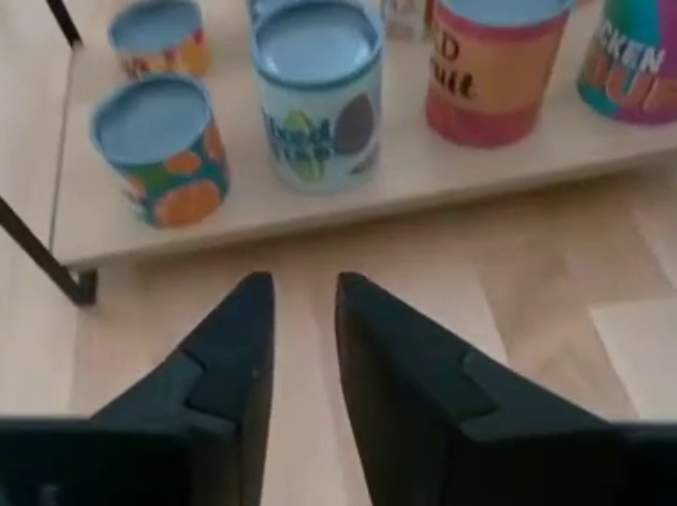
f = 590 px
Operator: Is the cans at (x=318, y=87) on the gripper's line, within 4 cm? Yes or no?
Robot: Yes
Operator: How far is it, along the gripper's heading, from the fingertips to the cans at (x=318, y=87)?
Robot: Around 0.169 m
